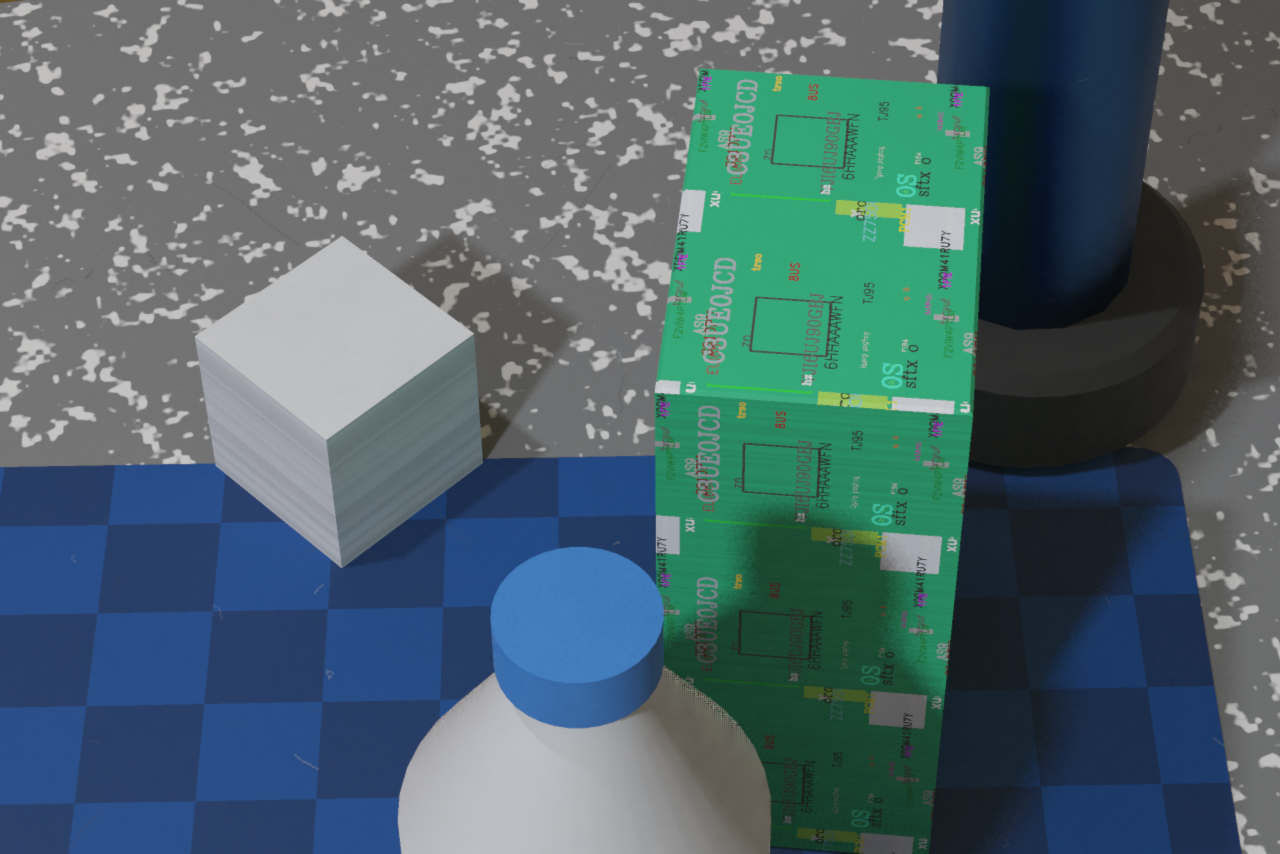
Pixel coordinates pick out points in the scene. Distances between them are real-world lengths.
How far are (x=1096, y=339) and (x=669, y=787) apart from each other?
10.95 inches

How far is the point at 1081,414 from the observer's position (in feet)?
2.690

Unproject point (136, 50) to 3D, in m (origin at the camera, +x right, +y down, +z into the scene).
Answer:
(-0.147, -0.110, 0.948)

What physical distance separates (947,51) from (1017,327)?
3.17 inches

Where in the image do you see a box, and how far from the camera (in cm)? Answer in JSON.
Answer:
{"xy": [822, 434], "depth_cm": 65.1}

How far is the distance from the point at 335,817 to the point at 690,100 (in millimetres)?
262

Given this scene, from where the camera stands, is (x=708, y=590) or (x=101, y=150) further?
(x=101, y=150)

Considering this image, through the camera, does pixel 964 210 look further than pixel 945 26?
No

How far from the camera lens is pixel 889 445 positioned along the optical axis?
2.136 feet

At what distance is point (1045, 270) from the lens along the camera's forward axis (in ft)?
2.648

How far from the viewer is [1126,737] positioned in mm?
782

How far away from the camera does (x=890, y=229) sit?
0.675 meters

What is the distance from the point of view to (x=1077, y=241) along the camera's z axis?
800 millimetres

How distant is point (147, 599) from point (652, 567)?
126 mm

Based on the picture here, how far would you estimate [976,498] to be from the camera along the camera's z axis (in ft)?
2.729

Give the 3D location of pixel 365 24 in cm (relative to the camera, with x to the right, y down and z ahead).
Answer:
(-8.1, -11.8, 95.5)

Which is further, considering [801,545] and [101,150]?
[101,150]

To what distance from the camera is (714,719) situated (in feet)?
1.971
